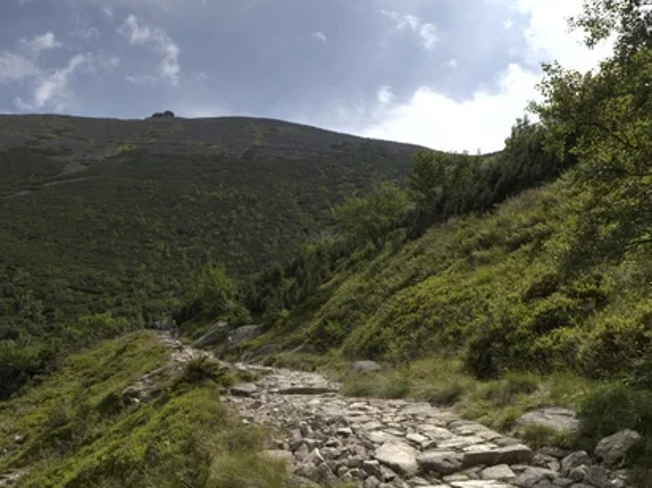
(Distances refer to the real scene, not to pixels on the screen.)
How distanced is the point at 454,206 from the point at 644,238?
26697 mm

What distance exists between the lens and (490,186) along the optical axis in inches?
1252

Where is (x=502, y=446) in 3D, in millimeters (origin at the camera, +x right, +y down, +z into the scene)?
(2216, 2552, 6948)

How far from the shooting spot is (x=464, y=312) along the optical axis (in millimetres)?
16573

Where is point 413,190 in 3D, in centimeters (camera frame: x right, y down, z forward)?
(736, -445, 4725)

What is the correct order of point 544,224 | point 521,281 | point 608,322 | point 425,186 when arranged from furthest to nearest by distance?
1. point 425,186
2. point 544,224
3. point 521,281
4. point 608,322

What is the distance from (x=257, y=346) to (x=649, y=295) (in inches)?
1009

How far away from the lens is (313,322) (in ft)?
101

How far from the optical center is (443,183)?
44060mm

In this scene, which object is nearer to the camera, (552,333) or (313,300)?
(552,333)

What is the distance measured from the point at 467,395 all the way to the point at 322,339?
55.1 feet

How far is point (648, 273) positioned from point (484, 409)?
3863 mm

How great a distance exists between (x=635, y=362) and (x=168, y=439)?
25.7 ft

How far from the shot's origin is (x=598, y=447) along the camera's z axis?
6.12 metres

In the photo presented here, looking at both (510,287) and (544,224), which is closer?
(510,287)

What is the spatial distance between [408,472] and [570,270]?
12.3 ft

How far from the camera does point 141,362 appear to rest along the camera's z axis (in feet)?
107

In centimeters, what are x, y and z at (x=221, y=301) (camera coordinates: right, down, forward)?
(-1082, 601, 5707)

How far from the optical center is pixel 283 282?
167 feet

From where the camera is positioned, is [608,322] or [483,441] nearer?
[483,441]

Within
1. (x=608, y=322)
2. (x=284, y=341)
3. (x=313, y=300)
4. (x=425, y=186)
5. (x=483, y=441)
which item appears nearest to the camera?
(x=483, y=441)

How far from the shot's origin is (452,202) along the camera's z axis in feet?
114

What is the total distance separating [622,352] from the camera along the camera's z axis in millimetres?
8908
